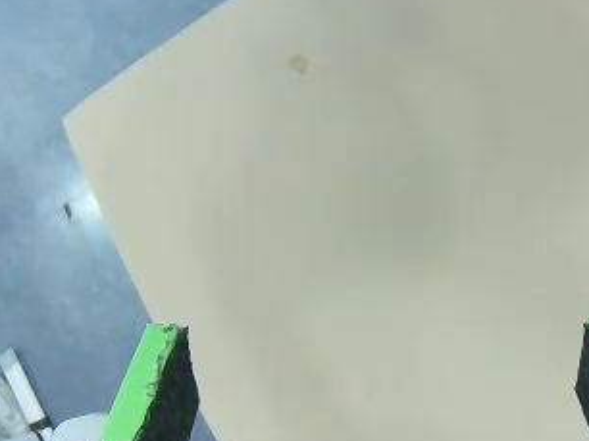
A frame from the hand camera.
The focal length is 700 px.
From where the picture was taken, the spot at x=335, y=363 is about 648 millimetres away.
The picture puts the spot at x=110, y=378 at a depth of 1732 millimetres.
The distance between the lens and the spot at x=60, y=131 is 1787 millimetres.
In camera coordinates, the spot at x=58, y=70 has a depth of 1797 millimetres.
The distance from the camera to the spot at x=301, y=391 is 656 millimetres.
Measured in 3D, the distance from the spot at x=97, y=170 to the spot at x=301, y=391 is 311 millimetres.
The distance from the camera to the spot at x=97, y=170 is 726 millimetres.
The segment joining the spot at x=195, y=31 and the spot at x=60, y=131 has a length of 1202 millimetres.
